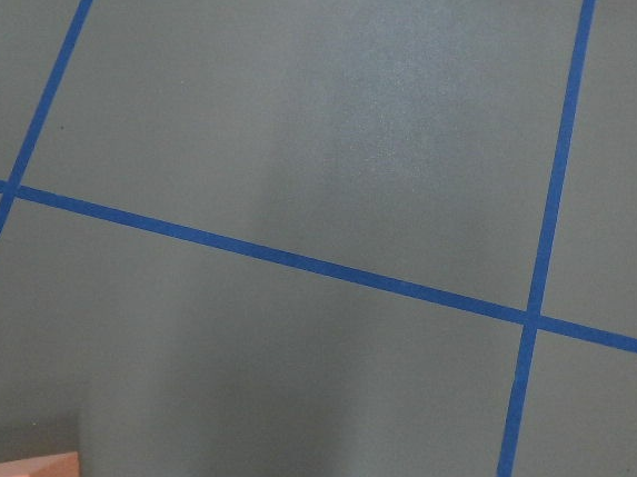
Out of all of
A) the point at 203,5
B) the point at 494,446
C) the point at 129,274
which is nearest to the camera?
the point at 494,446

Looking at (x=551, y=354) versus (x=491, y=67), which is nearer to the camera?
(x=551, y=354)

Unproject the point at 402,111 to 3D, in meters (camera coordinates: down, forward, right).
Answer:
(-0.099, 0.397, 0.066)

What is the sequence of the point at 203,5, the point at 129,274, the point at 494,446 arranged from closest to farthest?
the point at 494,446
the point at 129,274
the point at 203,5

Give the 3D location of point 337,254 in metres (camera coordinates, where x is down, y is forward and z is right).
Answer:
(0.011, 0.380, 0.014)

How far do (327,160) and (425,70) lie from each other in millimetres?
107

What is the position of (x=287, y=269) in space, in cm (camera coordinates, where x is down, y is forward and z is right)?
(2.3, 37.9, -2.3)

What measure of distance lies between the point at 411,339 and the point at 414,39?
0.236 meters

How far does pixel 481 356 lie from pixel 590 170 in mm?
164

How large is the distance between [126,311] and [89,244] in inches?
2.33

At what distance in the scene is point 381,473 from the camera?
1.158 ft

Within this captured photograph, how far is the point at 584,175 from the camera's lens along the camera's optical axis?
0.385 meters

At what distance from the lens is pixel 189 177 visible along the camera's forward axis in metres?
0.393

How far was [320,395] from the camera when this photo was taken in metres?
0.363

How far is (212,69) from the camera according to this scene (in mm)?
407

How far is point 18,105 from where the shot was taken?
40.7 cm

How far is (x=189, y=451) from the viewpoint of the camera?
35.9 centimetres

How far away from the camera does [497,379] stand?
14.24 inches

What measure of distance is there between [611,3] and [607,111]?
95 mm

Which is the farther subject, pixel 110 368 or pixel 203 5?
pixel 203 5

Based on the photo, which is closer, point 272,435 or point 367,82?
point 272,435

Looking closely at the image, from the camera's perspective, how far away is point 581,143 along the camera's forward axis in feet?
1.278

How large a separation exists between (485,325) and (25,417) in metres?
0.333
